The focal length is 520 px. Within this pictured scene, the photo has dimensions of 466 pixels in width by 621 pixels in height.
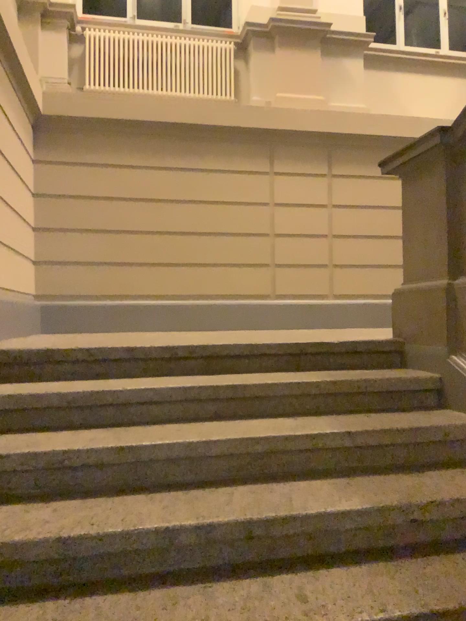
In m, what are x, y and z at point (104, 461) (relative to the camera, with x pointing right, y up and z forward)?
(-0.44, -0.54, 1.79)

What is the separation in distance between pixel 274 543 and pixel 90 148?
13.5 feet

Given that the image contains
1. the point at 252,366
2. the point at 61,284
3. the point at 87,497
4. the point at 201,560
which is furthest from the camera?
the point at 61,284

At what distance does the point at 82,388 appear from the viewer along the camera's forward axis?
212cm

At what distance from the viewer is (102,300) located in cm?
471

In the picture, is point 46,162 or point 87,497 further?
point 46,162

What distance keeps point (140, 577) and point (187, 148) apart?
4194 millimetres

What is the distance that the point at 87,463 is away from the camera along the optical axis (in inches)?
70.0

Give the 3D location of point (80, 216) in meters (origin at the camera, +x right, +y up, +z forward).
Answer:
(-1.38, 0.80, 4.72)

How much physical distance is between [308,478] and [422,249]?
1315 millimetres

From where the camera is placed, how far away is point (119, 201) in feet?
15.7

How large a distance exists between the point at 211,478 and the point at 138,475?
0.84 feet

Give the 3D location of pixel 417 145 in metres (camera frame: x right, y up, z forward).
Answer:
(0.91, 0.78, 2.55)

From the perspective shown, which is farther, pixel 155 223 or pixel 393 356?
pixel 155 223

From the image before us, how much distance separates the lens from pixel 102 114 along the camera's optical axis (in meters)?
4.78

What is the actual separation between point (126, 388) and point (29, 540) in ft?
2.62

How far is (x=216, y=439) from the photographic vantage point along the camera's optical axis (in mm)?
1878

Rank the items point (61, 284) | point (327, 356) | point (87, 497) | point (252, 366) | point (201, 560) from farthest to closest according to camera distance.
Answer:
1. point (61, 284)
2. point (327, 356)
3. point (252, 366)
4. point (87, 497)
5. point (201, 560)

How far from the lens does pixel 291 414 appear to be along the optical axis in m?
2.18

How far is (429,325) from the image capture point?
252 centimetres

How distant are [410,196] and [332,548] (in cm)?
175

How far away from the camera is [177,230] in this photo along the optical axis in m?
4.92
